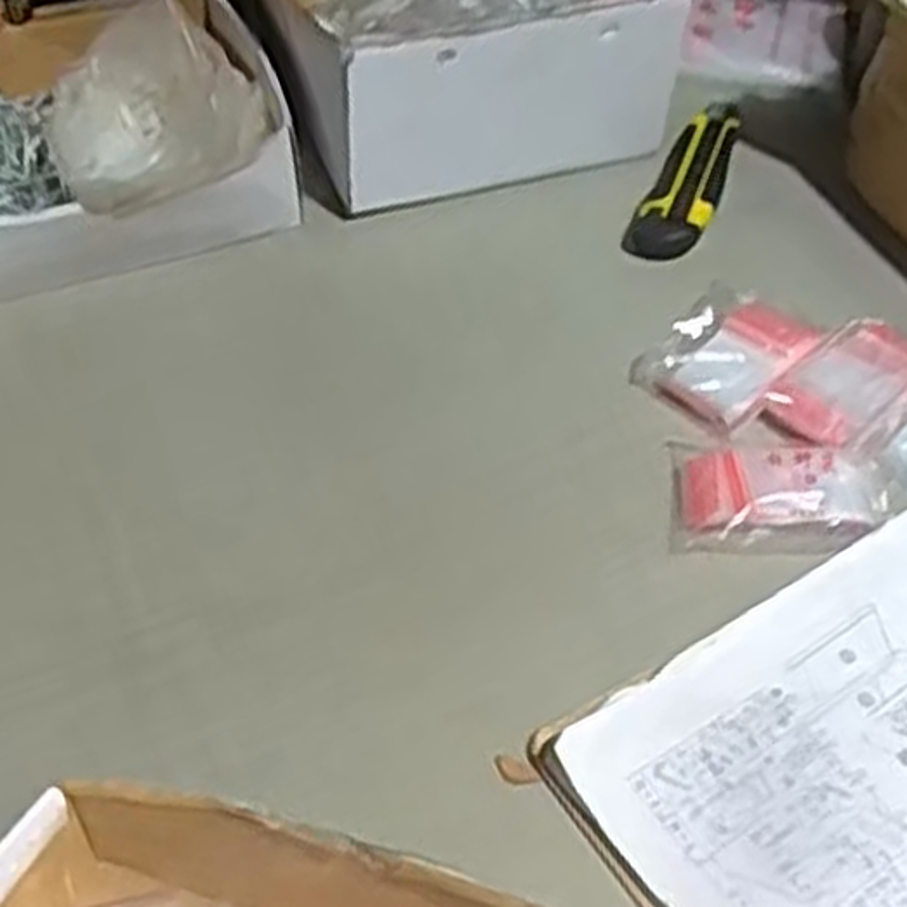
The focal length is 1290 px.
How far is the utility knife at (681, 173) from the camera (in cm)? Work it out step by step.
Edge pixels: (736, 104), (645, 262)
True span parallel to the image plane ≈ 10.7 cm
Apparent span = √((736 - 645)² + (262 - 104)²) = 182 px
Depth = focal length · true span / apparent span = 1290 · 10.7 / 182 = 75.8 cm
